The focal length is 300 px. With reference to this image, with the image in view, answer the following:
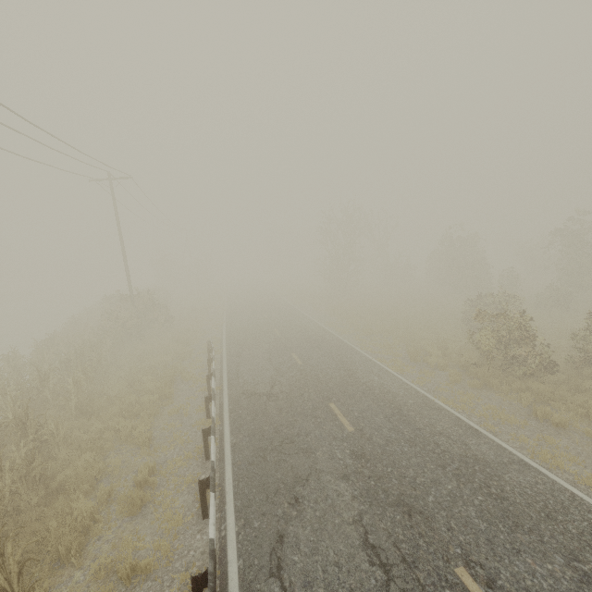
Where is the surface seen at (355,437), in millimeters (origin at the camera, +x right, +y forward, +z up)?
(1723, 8547, -4073)

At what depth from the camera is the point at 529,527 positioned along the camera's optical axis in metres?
5.56

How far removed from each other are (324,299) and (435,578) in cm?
2950

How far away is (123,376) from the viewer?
1483 cm

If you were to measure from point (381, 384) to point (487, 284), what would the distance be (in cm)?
2494

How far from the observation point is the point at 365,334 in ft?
63.7

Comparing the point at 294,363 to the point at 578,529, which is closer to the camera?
the point at 578,529

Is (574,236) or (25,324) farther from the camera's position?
(25,324)

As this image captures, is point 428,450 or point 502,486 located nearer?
point 502,486

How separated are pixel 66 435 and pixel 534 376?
17558 millimetres

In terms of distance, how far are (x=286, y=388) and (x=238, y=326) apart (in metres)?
12.6

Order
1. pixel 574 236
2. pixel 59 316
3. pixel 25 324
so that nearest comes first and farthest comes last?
1. pixel 574 236
2. pixel 25 324
3. pixel 59 316

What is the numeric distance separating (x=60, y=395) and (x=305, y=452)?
37.3 ft

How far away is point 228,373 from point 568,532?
1212cm

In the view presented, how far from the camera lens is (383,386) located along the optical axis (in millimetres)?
11734

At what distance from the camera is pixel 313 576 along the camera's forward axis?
4.98 metres

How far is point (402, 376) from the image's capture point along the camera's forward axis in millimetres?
12781

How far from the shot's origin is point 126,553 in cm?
579

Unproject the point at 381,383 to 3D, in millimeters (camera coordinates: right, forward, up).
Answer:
(3466, 11992, -3541)

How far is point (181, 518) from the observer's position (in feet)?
21.2

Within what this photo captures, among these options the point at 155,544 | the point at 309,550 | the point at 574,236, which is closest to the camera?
the point at 309,550
